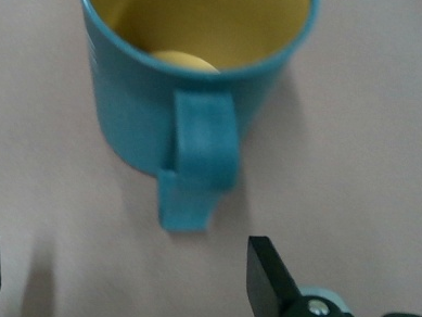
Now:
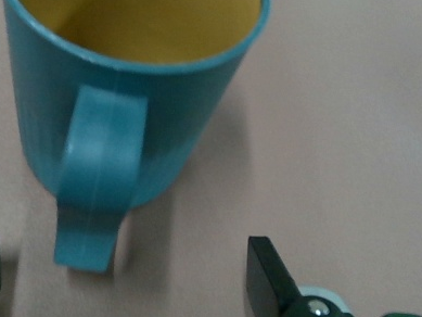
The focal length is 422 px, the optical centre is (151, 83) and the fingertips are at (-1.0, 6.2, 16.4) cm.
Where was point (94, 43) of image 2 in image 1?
[151, 35]
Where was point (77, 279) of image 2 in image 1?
[178, 239]
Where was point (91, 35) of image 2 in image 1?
[146, 26]
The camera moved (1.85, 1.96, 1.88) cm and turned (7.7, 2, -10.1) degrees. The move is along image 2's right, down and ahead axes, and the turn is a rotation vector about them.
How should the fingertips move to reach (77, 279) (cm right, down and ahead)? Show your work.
In image 1: (178, 239)
Lens distortion: small
Corrected for the turn = (178, 239) rotated by (-7.7, -2, 10.1) degrees = (130, 308)
Shift in x = 130 − 77 = 53 px
Pixels from centre = 130 − 151 = -21 px
Depth = (focal length × move right − pixels from centre × move ahead) / shift = (422 × 1.85 − (-21) × 1.88) / 53 = (780.7 − (-39.48)) / 53 = 820.18 / 53 = 15.5 cm
Right of the camera = (x − centre x) × depth / focal length = (77 − 151) × 15.5 / 422 = -2.7 cm
Down from the camera = (y − centre y) × depth / focal length = (279 − 83) × 15.5 / 422 = 7.2 cm
Offset = (right, down, depth) − fingertips = (-2.7, 7.2, 15.5) − (-1.0, 6.2, 16.4) = (-1.7, 1.0, -0.9) cm
Between the fingers? yes
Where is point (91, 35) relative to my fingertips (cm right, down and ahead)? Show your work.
In image 1: (146, 26)
Lens distortion: small
Corrected for the turn = (146, 26) rotated by (-7.7, -2, 10.1) degrees = (136, 81)
Shift in y = 81 − 35 = 46 px
Pixels from centre = 81 − 83 = -2 px
Depth = (focal length × move down − pixels from centre × move ahead) / shift = (422 × 1.96 − (-2) × 1.88) / 46 = (827.12 − (-3.76)) / 46 = 830.88 / 46 = 18.1 cm
Right of the camera = (x − centre x) × depth / focal length = (91 − 151) × 18.1 / 422 = -2.6 cm
Down from the camera = (y − centre y) × depth / focal length = (35 − 83) × 18.1 / 422 = -2.1 cm
Offset = (right, down, depth) − fingertips = (-2.6, -2.1, 18.1) − (-1.0, 6.2, 16.4) = (-1.6, -8.3, 1.7) cm
Between the fingers? no
